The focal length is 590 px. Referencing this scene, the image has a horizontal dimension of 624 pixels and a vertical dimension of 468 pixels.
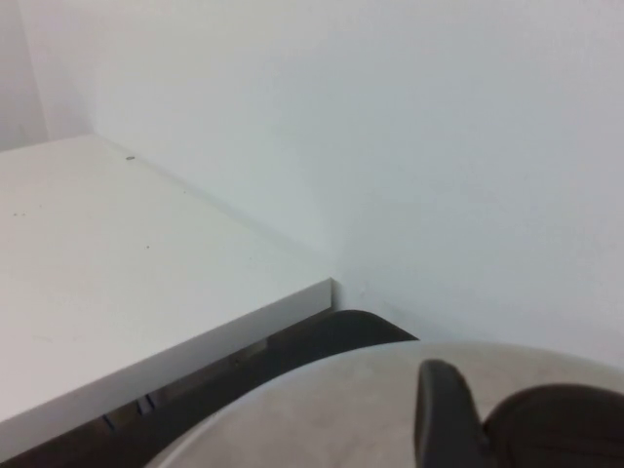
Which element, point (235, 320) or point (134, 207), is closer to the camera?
point (235, 320)

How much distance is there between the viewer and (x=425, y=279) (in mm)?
503

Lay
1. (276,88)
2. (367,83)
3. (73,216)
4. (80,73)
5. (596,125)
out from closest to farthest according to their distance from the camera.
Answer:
(596,125) < (367,83) < (276,88) < (73,216) < (80,73)

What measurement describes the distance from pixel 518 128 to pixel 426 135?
0.079m

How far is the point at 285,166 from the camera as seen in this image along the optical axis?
2.006 ft

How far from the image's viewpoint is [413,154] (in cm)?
46.8

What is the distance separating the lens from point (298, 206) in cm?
61.6

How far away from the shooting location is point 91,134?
1035 millimetres

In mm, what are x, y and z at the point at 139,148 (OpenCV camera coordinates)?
(-255, -147, 889)

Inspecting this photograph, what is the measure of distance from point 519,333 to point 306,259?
256 millimetres

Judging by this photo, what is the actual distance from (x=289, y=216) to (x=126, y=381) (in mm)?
239

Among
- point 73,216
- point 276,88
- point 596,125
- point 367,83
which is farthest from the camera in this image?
point 73,216

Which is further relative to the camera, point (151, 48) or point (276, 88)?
point (151, 48)

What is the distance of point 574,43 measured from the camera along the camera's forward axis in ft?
1.127

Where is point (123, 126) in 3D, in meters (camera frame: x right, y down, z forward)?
(-0.286, -0.185, 0.912)

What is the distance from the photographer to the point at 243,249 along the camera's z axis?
2.199 ft

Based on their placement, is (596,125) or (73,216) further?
(73,216)

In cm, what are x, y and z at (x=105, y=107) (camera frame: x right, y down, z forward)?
(-32.3, -22.0, 94.1)

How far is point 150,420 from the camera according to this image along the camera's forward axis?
0.421 meters

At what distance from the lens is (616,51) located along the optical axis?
0.327 meters

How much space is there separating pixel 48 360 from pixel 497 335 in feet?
1.212

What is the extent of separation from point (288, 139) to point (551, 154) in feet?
0.921

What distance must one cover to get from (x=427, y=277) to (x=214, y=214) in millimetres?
343
